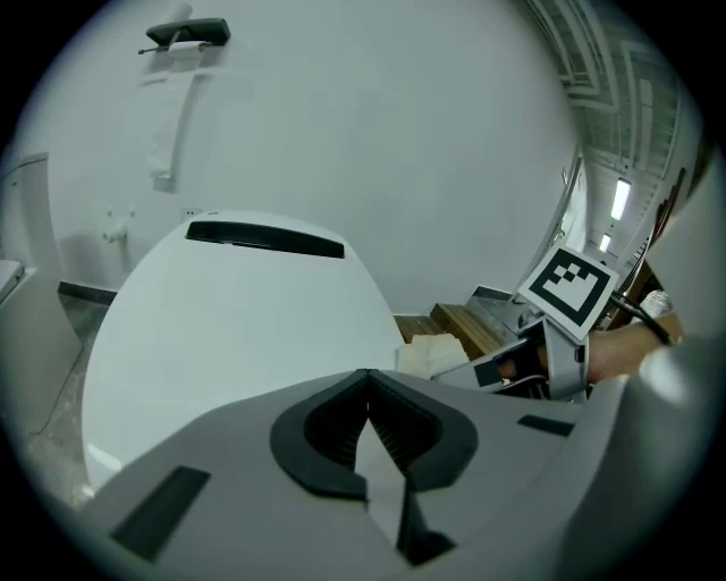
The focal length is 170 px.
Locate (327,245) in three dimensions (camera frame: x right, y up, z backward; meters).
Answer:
(-0.074, 0.087, -0.330)

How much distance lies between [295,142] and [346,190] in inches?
8.85

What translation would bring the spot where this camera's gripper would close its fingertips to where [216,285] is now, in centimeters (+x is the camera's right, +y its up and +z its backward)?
(-20.0, 5.9, -7.1)

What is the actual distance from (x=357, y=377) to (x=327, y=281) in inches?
7.67

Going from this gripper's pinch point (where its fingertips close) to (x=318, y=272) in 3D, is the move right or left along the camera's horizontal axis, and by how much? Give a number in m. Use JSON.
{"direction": "left", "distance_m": 0.085}

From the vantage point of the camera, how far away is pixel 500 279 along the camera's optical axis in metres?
1.248

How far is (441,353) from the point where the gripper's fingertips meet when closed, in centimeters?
9.7

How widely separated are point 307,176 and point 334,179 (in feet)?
0.281

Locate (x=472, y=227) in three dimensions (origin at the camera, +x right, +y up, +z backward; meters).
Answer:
(0.590, 0.339, -0.817)

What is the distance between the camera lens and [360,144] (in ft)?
1.519

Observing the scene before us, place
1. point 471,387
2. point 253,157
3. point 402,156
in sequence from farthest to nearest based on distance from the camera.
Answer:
point 402,156 > point 253,157 > point 471,387

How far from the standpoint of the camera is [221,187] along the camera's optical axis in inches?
15.43

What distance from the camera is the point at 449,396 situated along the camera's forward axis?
2.73 inches

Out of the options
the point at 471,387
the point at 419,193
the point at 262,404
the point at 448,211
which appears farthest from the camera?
the point at 448,211

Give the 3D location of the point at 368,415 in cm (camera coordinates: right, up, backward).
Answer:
(0.2, -8.4, -9.9)

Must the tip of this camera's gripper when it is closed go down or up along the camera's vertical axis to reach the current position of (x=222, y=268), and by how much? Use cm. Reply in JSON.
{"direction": "up", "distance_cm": 8.3}

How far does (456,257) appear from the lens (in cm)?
89.6

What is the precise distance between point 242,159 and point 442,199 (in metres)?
0.773

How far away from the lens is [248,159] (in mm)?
381

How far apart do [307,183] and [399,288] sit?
638 mm

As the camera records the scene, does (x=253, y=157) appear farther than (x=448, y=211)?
No

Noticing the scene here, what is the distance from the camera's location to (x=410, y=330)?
0.930m

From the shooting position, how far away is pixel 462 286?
1075 millimetres

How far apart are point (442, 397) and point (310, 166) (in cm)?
62.3

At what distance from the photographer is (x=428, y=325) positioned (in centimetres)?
102.8

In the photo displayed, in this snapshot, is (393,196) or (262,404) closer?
(262,404)

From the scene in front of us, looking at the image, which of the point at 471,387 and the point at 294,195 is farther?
the point at 294,195
